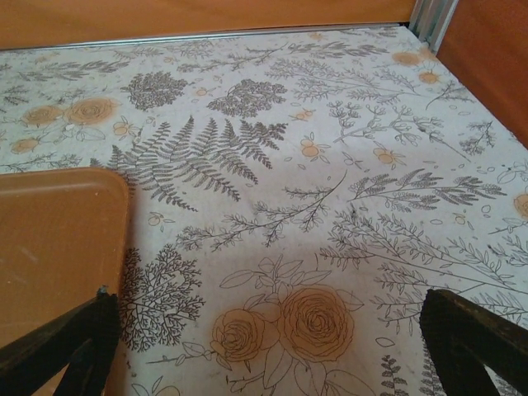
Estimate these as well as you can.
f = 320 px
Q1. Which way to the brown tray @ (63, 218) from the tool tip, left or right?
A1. left

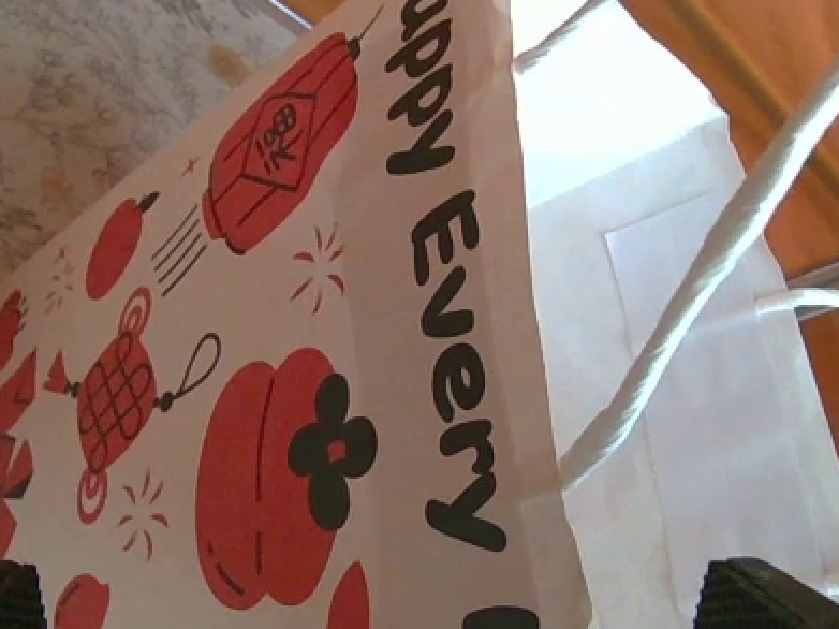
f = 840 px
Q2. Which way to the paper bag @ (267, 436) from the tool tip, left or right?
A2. left

